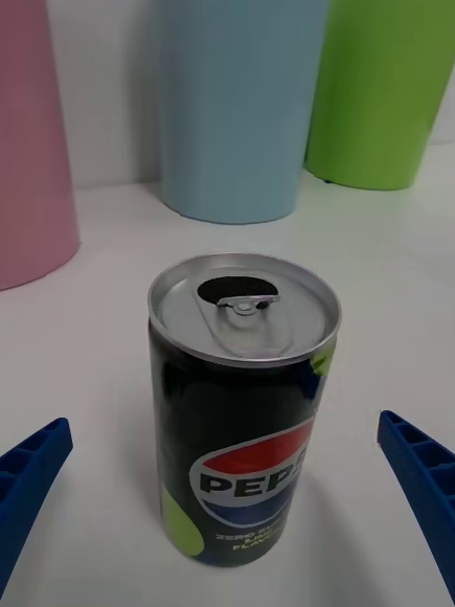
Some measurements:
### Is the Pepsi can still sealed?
No, the Pepsi can has already been opened.

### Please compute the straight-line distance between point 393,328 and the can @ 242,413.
21.1 centimeters.

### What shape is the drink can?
The drink can is a cylinder.

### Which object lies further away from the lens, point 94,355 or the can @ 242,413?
Point 94,355.

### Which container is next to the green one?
The light blue one

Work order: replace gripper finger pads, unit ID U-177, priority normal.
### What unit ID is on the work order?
U-177

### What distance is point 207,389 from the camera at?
9.7 centimeters.

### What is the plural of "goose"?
Geese

